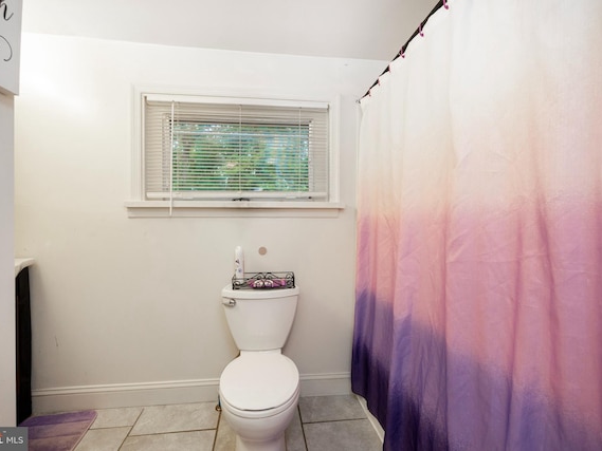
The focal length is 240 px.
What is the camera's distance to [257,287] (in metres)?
1.32

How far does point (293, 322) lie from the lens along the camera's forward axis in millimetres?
1492

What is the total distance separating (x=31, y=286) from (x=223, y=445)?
1.35 meters

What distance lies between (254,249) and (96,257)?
0.90m

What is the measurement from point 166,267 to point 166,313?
10.7 inches

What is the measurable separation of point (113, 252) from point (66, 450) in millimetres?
943

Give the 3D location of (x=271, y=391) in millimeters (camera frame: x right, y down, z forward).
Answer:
(-121, 657, 954)

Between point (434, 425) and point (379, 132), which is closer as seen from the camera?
point (434, 425)

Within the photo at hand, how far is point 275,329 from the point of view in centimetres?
129

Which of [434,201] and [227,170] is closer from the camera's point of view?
[434,201]

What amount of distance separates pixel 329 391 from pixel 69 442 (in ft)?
4.50

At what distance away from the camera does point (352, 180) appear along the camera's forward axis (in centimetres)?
156

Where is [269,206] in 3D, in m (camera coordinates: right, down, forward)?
(-0.20, -0.11, 1.45)

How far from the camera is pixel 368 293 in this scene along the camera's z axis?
134cm

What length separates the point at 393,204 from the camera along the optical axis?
1.10 metres

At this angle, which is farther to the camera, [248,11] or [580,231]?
[248,11]

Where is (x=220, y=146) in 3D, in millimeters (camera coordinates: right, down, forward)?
(-494, -482, 1457)

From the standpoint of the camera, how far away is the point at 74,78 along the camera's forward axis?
131 cm

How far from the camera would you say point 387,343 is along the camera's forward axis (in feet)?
3.79

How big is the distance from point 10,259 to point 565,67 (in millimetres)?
1499

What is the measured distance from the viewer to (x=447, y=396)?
734 millimetres

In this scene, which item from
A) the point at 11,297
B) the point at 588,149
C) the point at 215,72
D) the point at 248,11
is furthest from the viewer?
the point at 215,72

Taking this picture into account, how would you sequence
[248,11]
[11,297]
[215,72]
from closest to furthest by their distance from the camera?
1. [11,297]
2. [248,11]
3. [215,72]
